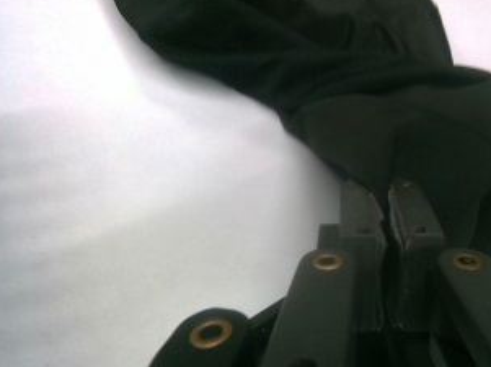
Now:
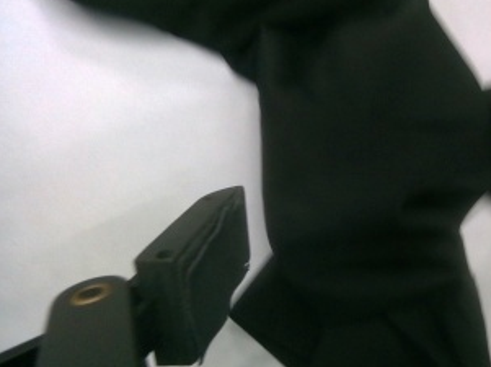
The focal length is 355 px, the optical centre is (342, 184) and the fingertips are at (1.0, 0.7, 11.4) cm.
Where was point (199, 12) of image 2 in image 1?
[269, 74]
